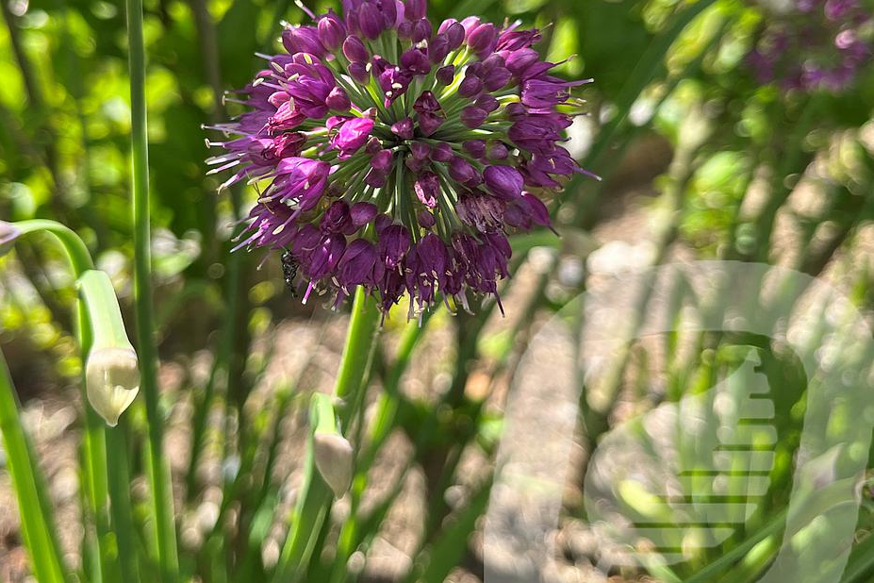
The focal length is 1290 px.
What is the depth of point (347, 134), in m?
0.204
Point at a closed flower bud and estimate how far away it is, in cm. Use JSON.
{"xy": [112, 380], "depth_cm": 19.2}
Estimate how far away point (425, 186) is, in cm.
20.7
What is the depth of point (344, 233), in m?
0.212
